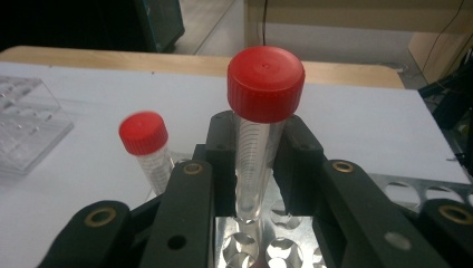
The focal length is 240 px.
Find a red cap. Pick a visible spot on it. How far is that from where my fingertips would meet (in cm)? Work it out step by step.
Where the fingertips would meet: pixel (255, 148), depth ≈ 11.2 cm
Red cap: pixel (267, 74), depth ≈ 6.2 cm
Ahead = object depth - fingertip depth = 6.2 - 11.2 = -5.0 cm
Right of the fingertips ≈ -0.1 cm
Down from the fingertips ≈ -2.2 cm
Straight-line distance = √(ahead² + right² + down²) = √((-5.0)² + (-0.1)² + (-2.2)²) = 5.5 cm
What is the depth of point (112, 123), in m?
0.318
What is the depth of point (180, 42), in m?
2.052
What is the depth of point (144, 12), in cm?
141.3
